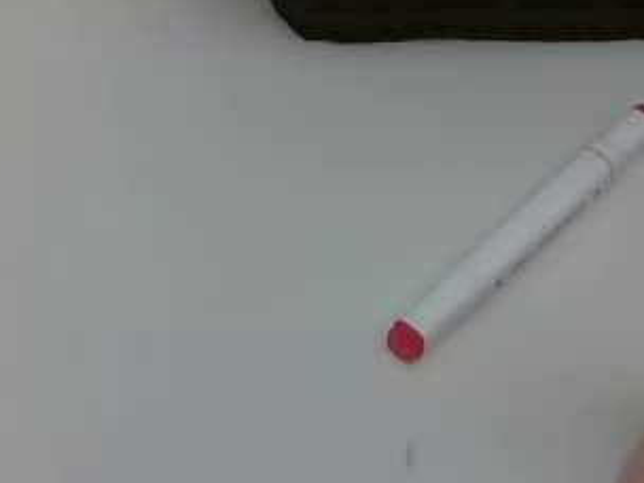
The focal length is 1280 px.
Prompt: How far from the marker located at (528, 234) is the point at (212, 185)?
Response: around 115 mm

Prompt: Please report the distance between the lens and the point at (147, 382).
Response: around 424 mm

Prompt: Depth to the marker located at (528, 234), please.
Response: around 460 mm

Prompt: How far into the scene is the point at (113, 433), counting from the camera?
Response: around 414 mm

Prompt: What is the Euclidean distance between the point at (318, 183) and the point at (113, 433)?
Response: around 121 mm

